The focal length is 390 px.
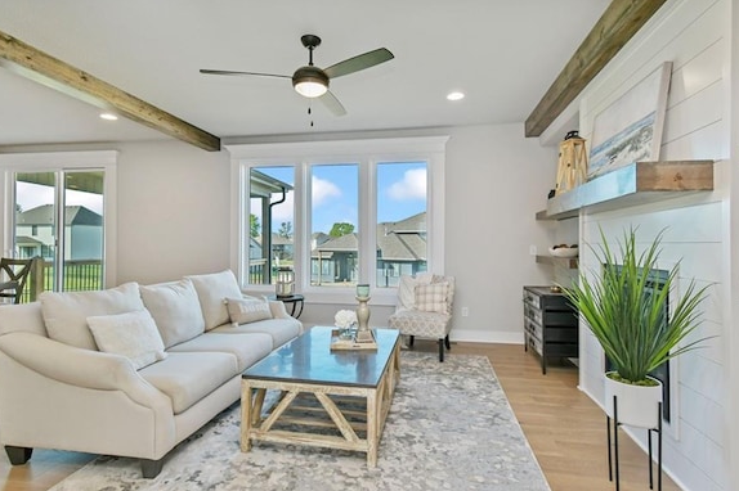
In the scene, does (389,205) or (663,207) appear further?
(389,205)

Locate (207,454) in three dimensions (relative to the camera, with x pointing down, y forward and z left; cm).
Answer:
(117, 212, 90)

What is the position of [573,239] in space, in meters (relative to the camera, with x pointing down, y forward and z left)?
(-0.06, 4.31, -2.27)

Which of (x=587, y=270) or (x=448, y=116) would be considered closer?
(x=587, y=270)

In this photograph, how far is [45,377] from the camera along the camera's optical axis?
1957 millimetres

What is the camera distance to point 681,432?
1929mm

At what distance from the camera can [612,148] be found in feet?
8.52

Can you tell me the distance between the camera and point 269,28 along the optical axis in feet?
8.51

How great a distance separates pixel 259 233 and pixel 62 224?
3094 mm

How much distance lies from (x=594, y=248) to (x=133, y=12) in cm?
365

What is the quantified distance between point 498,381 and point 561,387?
1.63ft

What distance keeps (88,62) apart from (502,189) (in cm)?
429

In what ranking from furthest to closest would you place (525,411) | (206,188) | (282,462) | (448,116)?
1. (206,188)
2. (448,116)
3. (525,411)
4. (282,462)

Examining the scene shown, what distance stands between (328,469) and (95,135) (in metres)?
5.60

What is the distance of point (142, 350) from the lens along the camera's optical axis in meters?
2.28

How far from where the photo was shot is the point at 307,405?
107 inches

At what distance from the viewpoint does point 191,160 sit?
5437 millimetres

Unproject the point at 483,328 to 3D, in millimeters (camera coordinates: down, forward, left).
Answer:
(1018, 4721, -1394)

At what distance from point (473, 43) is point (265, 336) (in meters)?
2.76

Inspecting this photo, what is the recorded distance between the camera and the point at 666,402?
2.08 meters

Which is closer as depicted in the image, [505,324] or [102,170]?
[505,324]

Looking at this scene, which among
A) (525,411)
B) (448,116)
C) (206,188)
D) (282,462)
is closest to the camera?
(282,462)

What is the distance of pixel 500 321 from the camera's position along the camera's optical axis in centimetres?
469
